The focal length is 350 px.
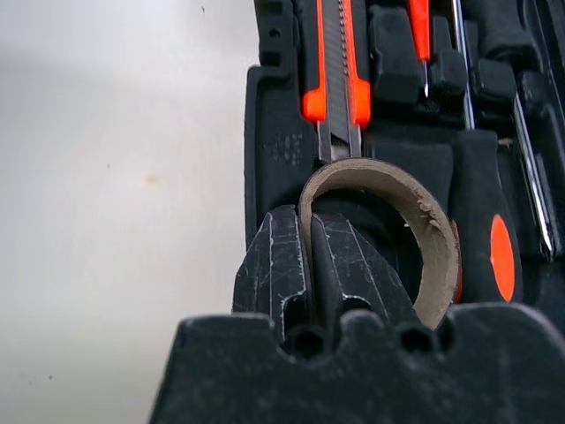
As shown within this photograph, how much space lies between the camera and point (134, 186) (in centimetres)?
14.7

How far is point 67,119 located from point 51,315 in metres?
0.08

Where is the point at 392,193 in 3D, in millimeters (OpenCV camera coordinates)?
(43, -6, 131)

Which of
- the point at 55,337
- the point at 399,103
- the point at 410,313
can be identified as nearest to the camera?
the point at 410,313

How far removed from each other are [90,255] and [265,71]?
101mm

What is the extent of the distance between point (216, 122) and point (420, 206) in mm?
97

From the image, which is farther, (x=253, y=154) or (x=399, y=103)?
(x=399, y=103)

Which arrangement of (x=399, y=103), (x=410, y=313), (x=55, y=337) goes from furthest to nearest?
(x=399, y=103)
(x=55, y=337)
(x=410, y=313)

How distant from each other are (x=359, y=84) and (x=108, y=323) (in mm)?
141

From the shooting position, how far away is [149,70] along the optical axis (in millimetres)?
168

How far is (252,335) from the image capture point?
0.192 feet

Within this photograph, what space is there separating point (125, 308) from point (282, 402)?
4.07 inches

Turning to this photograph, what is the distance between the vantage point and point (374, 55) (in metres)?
0.16

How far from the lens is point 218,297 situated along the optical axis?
137mm

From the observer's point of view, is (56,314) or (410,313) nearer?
(410,313)

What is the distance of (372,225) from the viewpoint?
0.445 ft

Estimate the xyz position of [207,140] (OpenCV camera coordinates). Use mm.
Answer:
(-32, -32, 159)

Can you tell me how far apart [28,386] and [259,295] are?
108mm

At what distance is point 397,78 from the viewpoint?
0.512ft

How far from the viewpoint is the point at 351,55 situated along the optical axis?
158 millimetres

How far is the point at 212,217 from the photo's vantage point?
0.15 m

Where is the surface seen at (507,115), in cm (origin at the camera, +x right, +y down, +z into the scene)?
(10.8, -4.4, 16.2)

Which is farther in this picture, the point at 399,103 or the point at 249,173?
the point at 399,103
